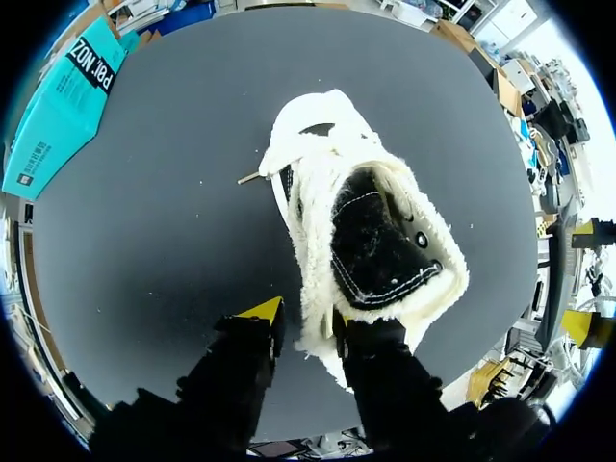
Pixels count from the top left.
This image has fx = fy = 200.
From the lens, pixel (282,381) is about 0.161 metres away.
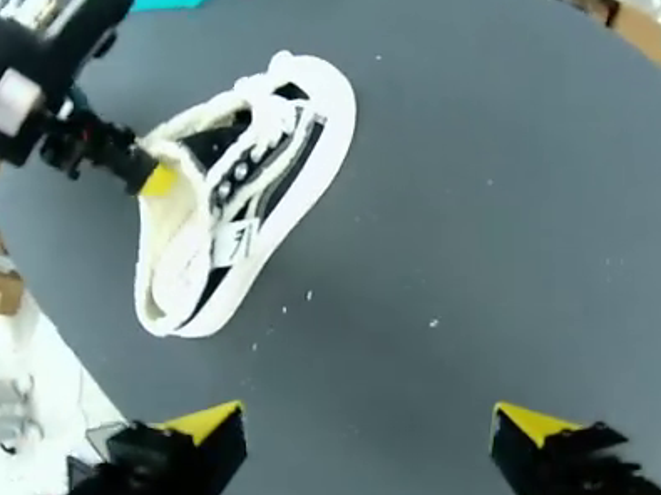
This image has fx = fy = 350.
From the lens, pixel (109,208) is about 0.345 metres away.
